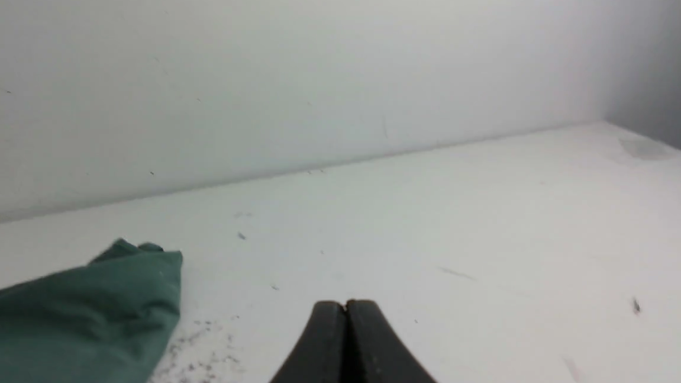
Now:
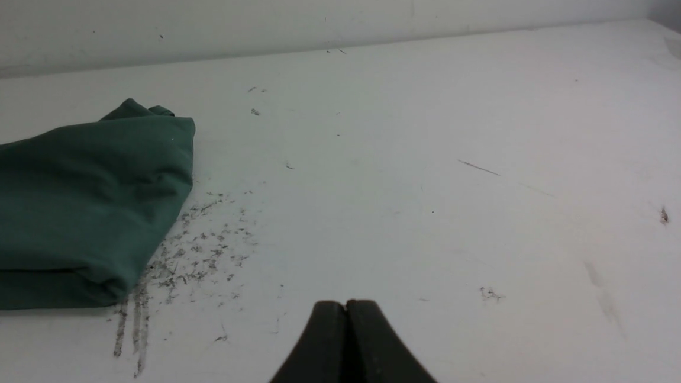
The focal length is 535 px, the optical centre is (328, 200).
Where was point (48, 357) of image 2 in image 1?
out of view
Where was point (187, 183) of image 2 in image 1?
[174, 315]
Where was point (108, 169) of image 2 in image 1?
[97, 308]
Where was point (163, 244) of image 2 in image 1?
[151, 379]
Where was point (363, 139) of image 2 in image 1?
[344, 254]
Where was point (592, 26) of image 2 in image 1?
[549, 129]
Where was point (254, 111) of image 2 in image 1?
[239, 236]
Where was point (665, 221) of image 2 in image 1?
[637, 312]
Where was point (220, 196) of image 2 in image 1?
[207, 324]
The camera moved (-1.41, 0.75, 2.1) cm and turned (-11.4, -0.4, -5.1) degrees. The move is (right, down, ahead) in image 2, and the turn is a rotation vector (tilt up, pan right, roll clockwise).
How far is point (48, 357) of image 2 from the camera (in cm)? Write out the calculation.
Same point in image 1: out of view, so can't triangulate
Depth ≈ 31.6 cm
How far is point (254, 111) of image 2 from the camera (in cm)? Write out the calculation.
Same point in image 1: (239, 236)
Lens distortion: small
Corrected for the turn = (239, 236) rotated by (11.4, 0.4, 5.1) degrees = (244, 121)
Shift in x = 244 − 254 = -10 px
Pixels from centre = 244 − 328 = -84 px
Depth = (focal length × move right − pixels from centre × move ahead) / shift = (535 × (-1.41) − (-84) × 2.1) / (-10) = (-754.35 − (-176.4)) / (-10) = -577.95 / (-10) = 57.8 cm
